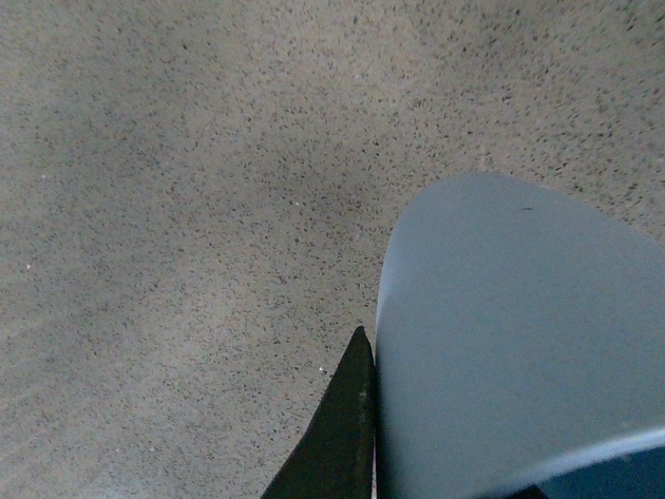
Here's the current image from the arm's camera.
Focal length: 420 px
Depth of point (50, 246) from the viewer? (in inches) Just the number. 13.7
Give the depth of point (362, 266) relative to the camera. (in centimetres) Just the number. 27.5
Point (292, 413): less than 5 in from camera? no
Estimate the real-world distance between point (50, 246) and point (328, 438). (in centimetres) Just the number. 37.0
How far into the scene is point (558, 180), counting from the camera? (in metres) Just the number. 0.229
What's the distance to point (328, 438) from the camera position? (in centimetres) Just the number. 6.5
